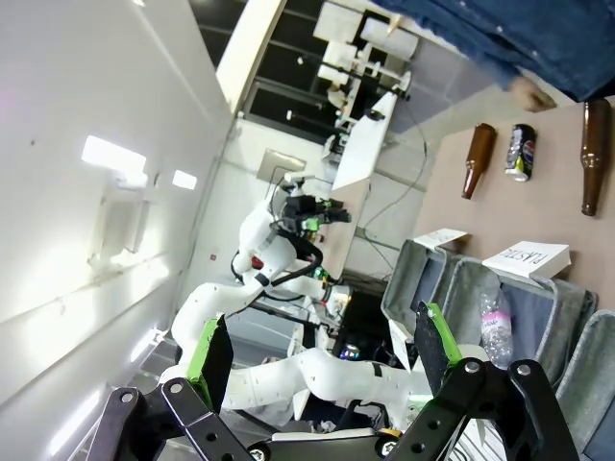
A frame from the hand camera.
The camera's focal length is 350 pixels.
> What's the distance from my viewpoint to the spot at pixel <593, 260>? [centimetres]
about 40.0 cm
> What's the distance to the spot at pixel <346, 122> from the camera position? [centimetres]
about 513.3 cm
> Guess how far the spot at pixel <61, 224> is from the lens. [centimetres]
about 184.3 cm
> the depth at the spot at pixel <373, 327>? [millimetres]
about 2098 mm
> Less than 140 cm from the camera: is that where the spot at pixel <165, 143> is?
no
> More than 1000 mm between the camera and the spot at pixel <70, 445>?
yes
